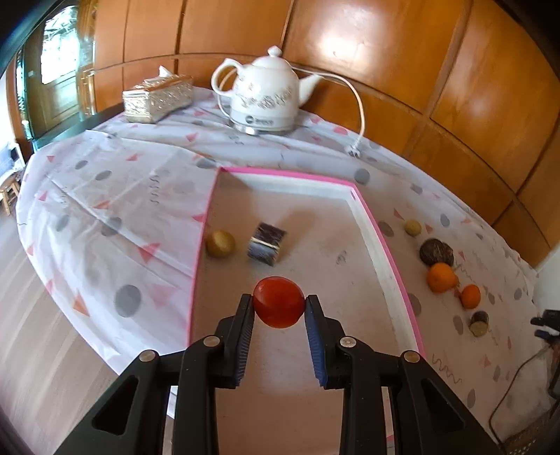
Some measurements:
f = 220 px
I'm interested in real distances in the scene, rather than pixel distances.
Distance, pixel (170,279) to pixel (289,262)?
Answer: 11.5 cm
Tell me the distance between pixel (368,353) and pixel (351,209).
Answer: 24.6 cm
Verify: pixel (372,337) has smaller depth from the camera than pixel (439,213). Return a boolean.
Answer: true
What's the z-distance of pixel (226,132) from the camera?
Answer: 36.6 cm
